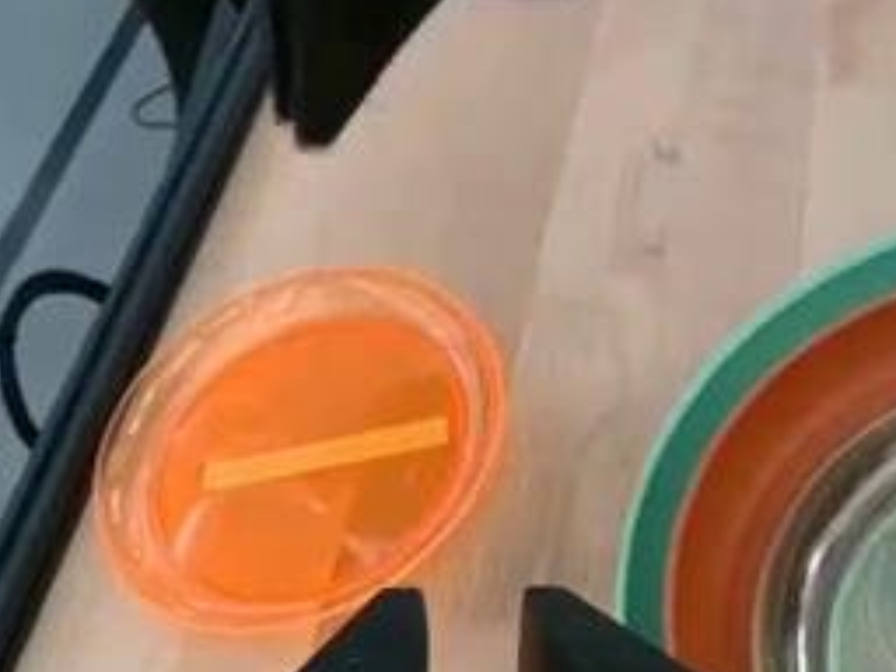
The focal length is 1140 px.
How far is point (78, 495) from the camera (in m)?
0.442
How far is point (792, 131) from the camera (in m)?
0.436
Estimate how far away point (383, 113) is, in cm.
52.4
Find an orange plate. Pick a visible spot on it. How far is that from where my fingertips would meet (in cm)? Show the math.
Where the fingertips would meet: pixel (479, 659), depth: about 11.0 cm
Orange plate: pixel (299, 453), depth: about 42.1 cm
Forward = object depth - fingertip depth = 42.1 - 11.0 = 31.1 cm
Right of the fingertips: about -3.8 cm
Down from the fingertips: about -2.2 cm
Distance = sqrt(forward^2 + right^2 + down^2) = sqrt(31.1^2 + (-3.8)^2 + (-2.2)^2) = 31.4 cm
